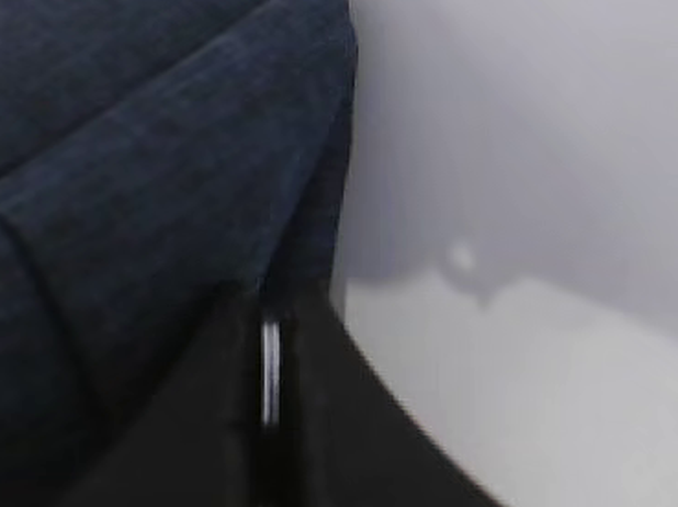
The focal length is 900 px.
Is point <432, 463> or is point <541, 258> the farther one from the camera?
point <541, 258>
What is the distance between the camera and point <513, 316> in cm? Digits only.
14.1
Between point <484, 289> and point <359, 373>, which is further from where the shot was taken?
point <484, 289>
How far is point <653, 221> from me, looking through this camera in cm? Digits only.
12.8
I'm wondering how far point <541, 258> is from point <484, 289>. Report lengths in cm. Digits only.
1.0
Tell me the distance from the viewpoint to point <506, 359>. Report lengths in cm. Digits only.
14.2
